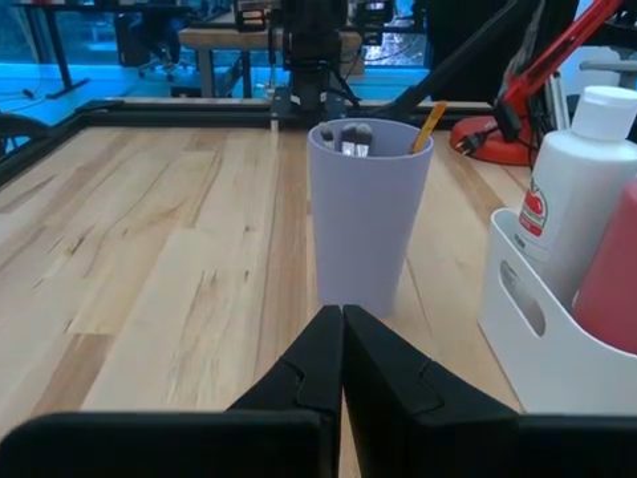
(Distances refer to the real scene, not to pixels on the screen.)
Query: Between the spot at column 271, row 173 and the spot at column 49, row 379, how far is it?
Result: 350 millimeters.
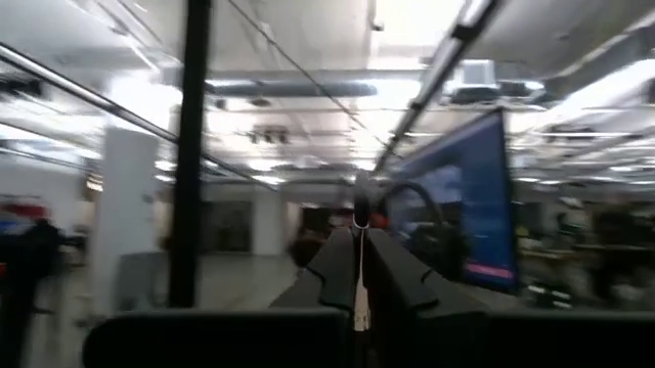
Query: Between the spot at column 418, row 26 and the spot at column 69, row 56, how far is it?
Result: 3258 millimeters.
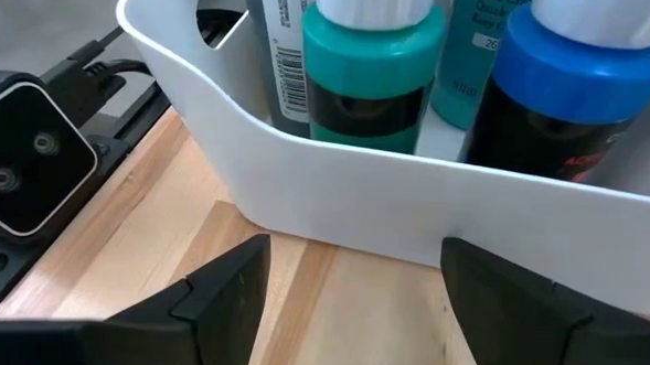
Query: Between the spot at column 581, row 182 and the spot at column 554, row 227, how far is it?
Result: 16 millimeters.
